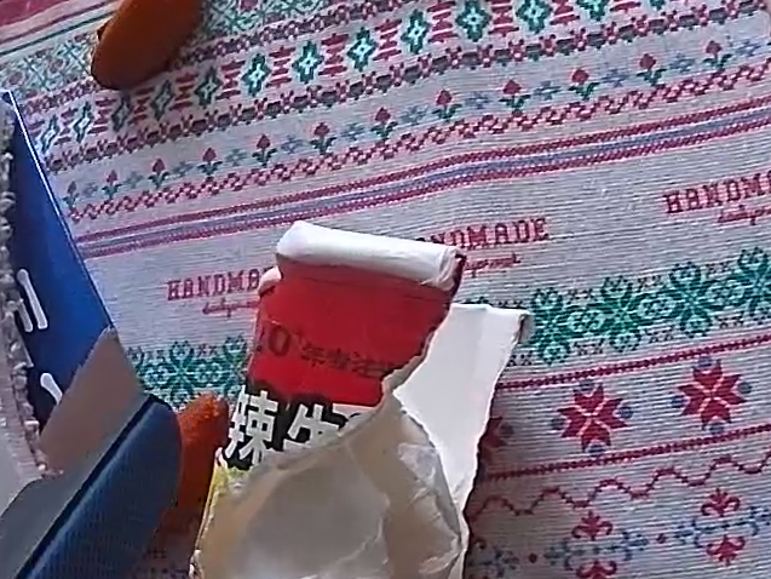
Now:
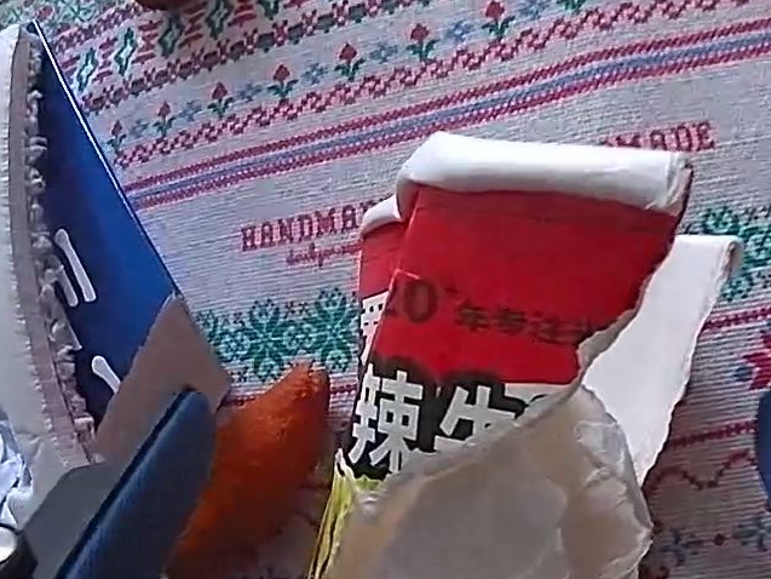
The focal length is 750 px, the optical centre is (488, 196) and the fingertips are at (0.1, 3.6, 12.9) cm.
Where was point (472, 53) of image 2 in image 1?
[361, 151]
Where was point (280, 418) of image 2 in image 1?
[186, 435]
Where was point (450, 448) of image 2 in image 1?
[294, 449]
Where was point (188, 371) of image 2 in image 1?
[117, 392]
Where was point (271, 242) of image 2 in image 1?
[191, 295]
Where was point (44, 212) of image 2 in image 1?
[9, 254]
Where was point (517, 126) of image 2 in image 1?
[390, 213]
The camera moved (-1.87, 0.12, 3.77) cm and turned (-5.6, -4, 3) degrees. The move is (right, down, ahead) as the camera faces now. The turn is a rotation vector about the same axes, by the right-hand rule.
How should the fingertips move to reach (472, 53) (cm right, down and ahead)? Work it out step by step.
Match in image 1: (361, 151)
Lens distortion: small
Without the rotation = (361, 151) rotated by (5.6, 4, -3) degrees = (409, 83)
Shift in x = 409 - 472 = -63 px
Pixels from centre = 409 - 488 = -79 px
Depth = (focal length * move right - pixels from centre * move ahead) / shift = (750 * (-1.87) - (-79) * 3.77) / (-63) = (-1402.5 - (-297.83)) / (-63) = -1104.67 / (-63) = 17.5 cm
Right of the camera = (x - centre x) * depth / focal length = (472 - 488) * 17.5 / 750 = -0.4 cm
Down from the camera = (y - centre y) * depth / focal length = (53 - 196) * 17.5 / 750 = -3.3 cm
From the fingertips = (right, down, depth) - fingertips = (-0.4, -3.3, 17.5) - (0.1, 3.6, 12.9) = (-0.5, -6.9, 4.6) cm
Between the fingers? no
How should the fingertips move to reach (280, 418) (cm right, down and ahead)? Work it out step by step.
Match in image 1: (186, 435)
Lens distortion: too large to triangulate
Depth by eye ~ 14.3 cm
Right of the camera ~ -4.2 cm
Down from the camera ~ 4.5 cm
From the fingertips = (right, down, depth) - fingertips = (-4.2, 4.5, 14.3) - (0.1, 3.6, 12.9) = (-4.3, 0.9, 1.4) cm
Between the fingers? maybe
